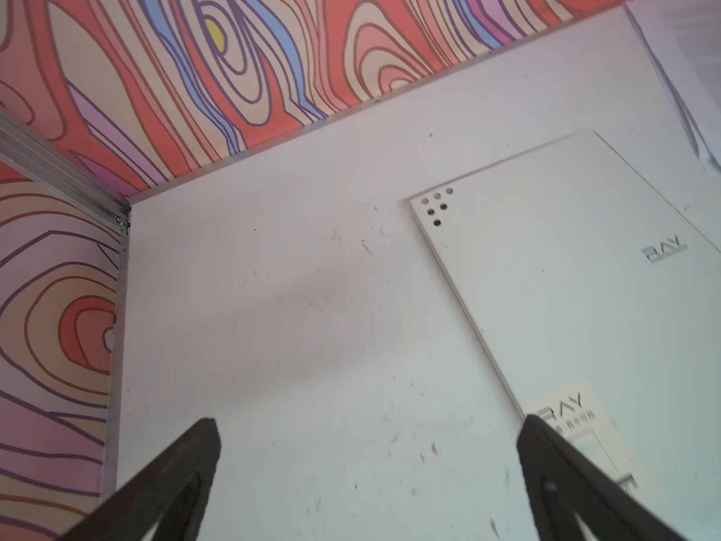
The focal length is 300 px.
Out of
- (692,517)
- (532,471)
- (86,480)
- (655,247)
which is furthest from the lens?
(86,480)

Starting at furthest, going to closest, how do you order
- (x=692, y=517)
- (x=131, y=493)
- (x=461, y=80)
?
1. (x=461, y=80)
2. (x=692, y=517)
3. (x=131, y=493)

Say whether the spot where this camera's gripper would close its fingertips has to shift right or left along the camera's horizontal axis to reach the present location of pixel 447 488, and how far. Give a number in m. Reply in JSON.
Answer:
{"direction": "right", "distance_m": 0.070}

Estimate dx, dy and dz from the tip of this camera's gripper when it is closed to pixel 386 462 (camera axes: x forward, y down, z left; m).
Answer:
(0.164, 0.102, -0.022)

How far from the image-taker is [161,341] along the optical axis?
1.125 feet

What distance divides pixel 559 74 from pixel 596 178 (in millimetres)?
166

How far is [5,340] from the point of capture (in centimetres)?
30.4

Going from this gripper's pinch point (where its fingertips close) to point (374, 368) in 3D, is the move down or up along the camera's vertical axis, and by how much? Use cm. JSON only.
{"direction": "down", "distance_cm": 3.8}

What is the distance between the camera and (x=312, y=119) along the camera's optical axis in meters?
0.473

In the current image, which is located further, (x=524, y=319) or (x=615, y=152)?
(x=615, y=152)

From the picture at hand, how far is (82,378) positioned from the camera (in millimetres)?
358

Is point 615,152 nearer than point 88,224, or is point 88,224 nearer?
point 615,152

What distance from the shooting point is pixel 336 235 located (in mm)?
358

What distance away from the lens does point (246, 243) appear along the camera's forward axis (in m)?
0.377

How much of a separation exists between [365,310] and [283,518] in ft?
0.591

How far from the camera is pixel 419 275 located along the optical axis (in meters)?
0.319

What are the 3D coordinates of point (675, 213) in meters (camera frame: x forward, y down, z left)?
(0.295, -0.053, -0.311)

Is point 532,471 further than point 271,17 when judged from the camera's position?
No

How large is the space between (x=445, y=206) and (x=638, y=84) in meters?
0.284

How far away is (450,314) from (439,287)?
28 mm

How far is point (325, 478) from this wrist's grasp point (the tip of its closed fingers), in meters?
0.207

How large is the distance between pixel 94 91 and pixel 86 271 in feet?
0.697

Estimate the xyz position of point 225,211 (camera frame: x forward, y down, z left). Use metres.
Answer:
(0.405, -0.074, 0.179)

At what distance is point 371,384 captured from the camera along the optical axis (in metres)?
0.285

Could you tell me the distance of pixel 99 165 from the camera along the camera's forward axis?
0.438 meters

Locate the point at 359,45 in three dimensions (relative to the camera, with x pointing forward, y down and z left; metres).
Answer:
(0.411, -0.288, 0.001)

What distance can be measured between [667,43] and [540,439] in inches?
21.94
